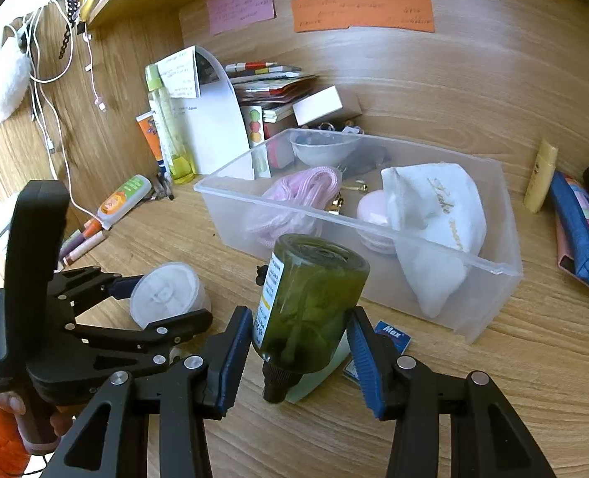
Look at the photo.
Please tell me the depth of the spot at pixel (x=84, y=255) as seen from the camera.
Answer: About 29.6 centimeters
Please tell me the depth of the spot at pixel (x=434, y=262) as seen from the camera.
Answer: About 12.7 centimeters
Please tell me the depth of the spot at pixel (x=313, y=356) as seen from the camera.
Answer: About 9.6 centimeters
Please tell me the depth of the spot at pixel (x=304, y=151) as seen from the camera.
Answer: About 32.2 centimeters
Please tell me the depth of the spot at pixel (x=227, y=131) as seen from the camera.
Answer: About 33.7 centimeters
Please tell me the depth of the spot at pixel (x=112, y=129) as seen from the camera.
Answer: About 33.7 centimeters
